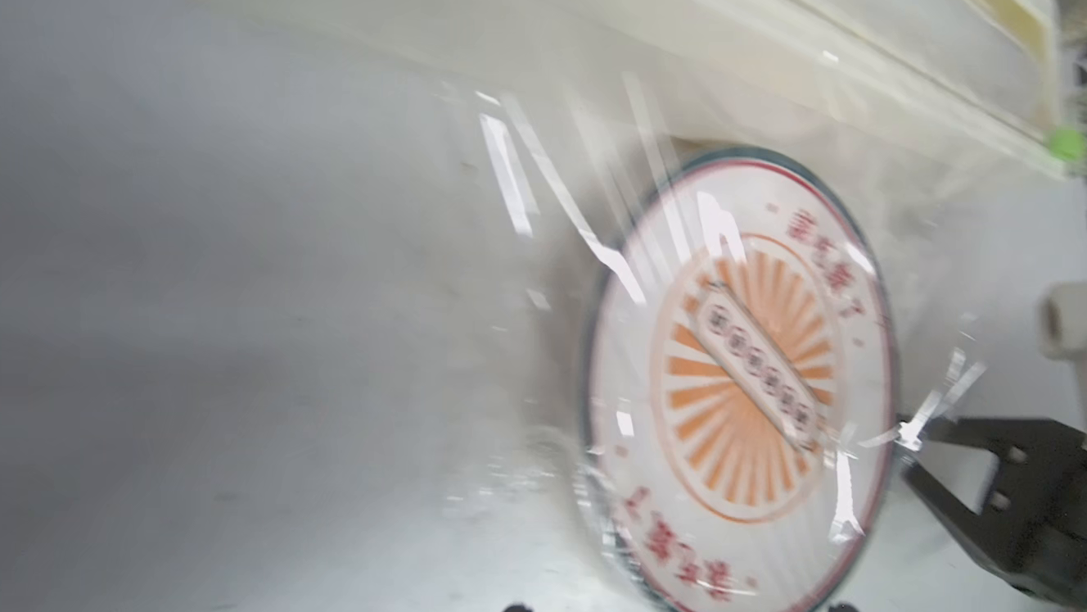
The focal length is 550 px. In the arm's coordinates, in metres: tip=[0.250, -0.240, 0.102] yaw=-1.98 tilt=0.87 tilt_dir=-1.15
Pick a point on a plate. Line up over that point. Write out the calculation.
Plate: at (737, 378)
Where the gripper would land: (444, 504)
Error right in the picture ≈ 0.116 m
Error up in the picture ≈ 0.033 m
Picture right, in the arm's axes = (cos(yaw), sin(yaw)) = (cos(-1.98), sin(-1.98)) = (-0.398, -0.917)
Picture up, in the arm's axes = (-sin(yaw), cos(yaw)) = (0.917, -0.398)
Move = error right · picture right + error up · picture up = 0.116 · (-0.398, -0.917) + 0.033 · (0.917, -0.398) = (-0.016, -0.120) m
Goal = tip + move = (0.250, -0.240) + (-0.016, -0.120) = (0.234, -0.360) m
Distance to move = √((-0.016)² + (-0.120)²) = 0.121 m
Lined up to begin with (within 0.02 m)? 0.121 ≥ 0.02, so no
